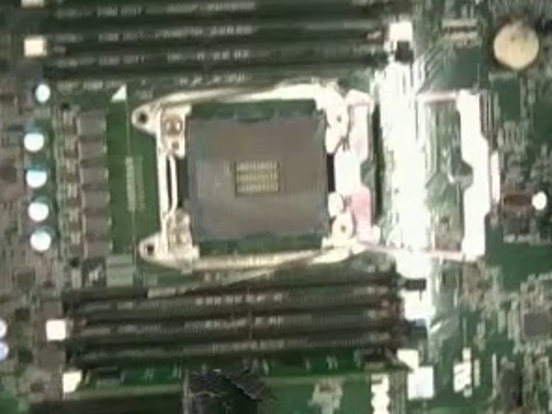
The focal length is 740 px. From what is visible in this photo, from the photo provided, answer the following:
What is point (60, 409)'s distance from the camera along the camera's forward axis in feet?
1.013

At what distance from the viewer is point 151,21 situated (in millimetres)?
298

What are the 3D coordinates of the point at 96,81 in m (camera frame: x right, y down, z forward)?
(-0.075, -0.052, 0.298)

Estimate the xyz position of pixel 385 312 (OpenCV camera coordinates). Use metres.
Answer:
(0.045, 0.044, 0.321)

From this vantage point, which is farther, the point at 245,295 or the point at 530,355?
the point at 530,355

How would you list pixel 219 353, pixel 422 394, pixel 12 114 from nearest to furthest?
pixel 12 114
pixel 219 353
pixel 422 394

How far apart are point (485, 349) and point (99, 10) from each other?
0.223 metres

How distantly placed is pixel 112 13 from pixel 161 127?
51mm

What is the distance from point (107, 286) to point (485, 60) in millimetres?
189

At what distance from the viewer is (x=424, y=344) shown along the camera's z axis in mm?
334

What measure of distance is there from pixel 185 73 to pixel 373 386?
0.521ft

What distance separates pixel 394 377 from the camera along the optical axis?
1.094ft

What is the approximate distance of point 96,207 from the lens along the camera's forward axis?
11.72 inches

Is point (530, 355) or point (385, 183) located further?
point (530, 355)

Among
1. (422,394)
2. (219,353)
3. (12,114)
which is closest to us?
(12,114)

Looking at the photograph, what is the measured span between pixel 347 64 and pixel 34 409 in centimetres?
19.8

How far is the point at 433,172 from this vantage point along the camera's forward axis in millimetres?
326

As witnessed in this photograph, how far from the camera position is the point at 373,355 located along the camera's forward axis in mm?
317

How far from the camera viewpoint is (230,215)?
312mm

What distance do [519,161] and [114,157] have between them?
175 mm

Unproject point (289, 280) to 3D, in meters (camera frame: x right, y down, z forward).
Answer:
(0.005, 0.031, 0.317)

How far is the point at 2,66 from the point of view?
0.955ft

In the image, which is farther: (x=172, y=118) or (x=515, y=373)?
(x=515, y=373)
